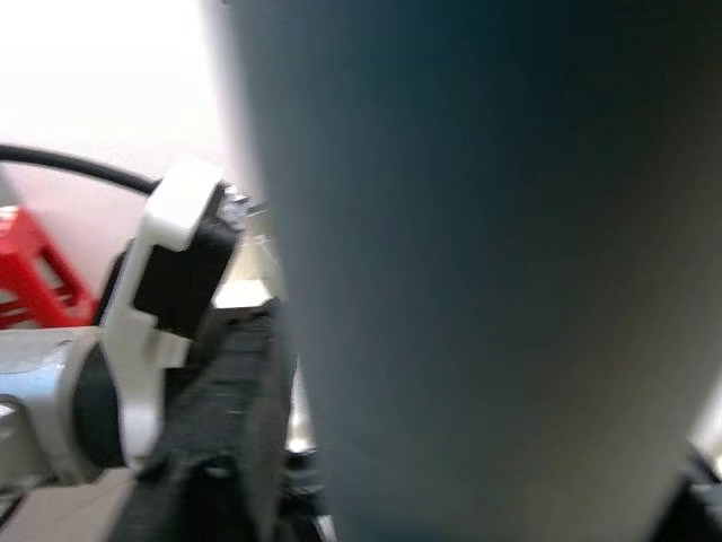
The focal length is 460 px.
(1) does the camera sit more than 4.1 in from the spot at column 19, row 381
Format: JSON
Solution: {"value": true}
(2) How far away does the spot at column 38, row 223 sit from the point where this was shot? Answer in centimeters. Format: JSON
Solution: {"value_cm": 87.4}
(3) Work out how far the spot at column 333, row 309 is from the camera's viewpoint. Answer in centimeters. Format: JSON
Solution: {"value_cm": 6.0}
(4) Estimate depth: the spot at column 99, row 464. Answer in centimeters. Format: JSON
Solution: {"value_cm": 17.1}
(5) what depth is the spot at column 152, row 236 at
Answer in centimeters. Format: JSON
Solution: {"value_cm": 12.3}
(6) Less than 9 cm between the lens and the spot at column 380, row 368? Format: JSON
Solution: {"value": true}
